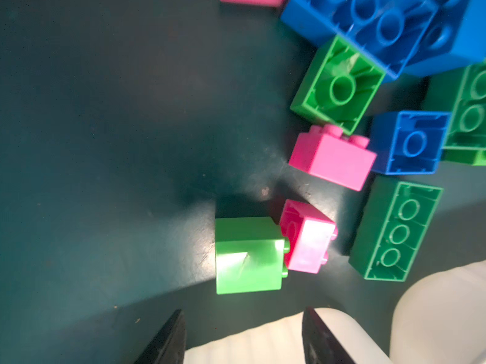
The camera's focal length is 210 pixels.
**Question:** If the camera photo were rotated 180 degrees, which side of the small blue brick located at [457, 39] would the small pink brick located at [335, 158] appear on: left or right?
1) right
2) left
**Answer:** 1

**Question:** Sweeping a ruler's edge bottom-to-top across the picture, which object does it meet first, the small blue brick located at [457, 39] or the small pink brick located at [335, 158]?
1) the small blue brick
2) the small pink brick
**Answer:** 2

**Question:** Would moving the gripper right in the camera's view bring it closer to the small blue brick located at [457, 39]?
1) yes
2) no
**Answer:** 1

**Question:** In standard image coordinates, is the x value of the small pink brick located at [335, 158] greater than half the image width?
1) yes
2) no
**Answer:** 1

